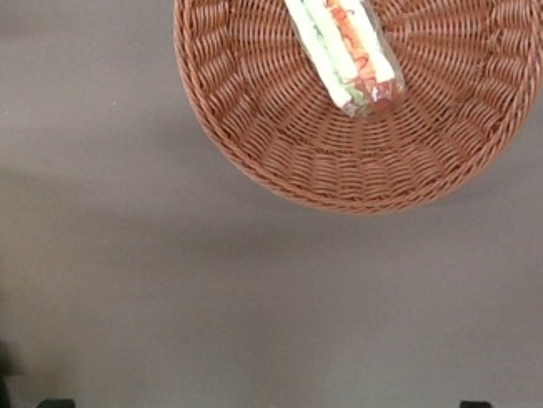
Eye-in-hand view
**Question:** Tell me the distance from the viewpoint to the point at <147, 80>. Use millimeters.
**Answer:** 590 mm

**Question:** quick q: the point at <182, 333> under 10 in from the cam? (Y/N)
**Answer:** N

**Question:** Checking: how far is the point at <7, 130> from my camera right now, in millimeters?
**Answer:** 627 mm

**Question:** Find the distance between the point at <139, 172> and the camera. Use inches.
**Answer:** 24.5 in

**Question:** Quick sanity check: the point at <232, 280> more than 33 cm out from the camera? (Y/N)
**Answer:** Y

